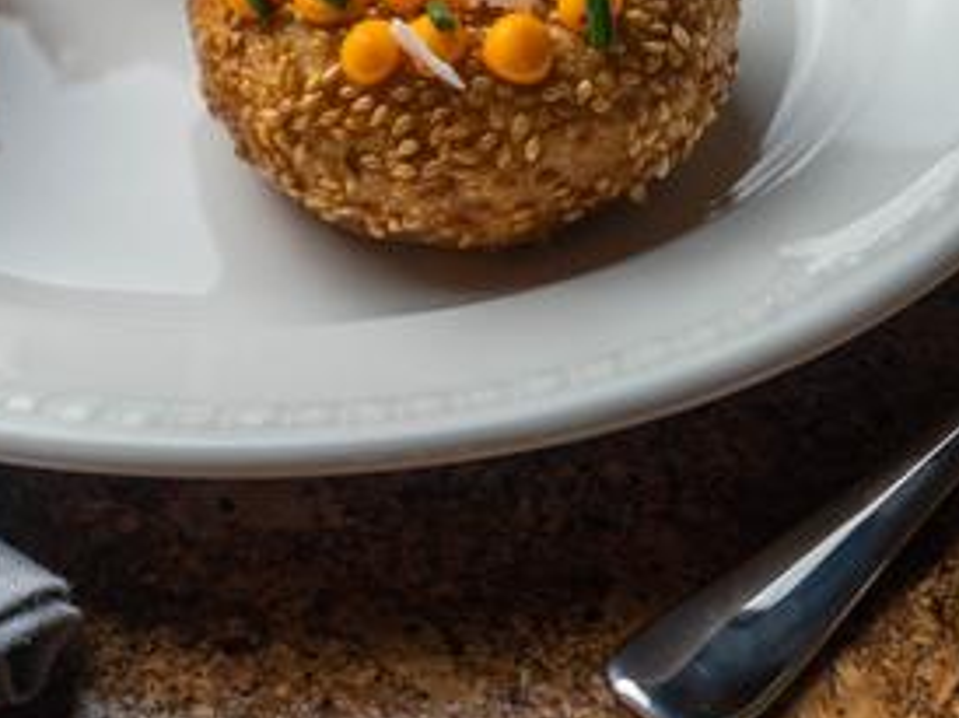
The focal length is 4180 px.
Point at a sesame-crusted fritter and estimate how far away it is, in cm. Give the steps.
Location: (470, 131)
Edges: (232, 138), (722, 96)
Size in the image = √((722 − 232)² + (138 − 96)²) = 492 px
Physical size ≈ 6.6 cm
Depth = focal length × physical size / size in the image = 4180 × 6.6 / 492 = 56.1 cm
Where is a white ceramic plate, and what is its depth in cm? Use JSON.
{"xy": [78, 36], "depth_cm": 61.9}
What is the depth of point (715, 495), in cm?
55.8
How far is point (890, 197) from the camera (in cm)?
56.5
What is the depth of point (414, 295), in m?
0.573
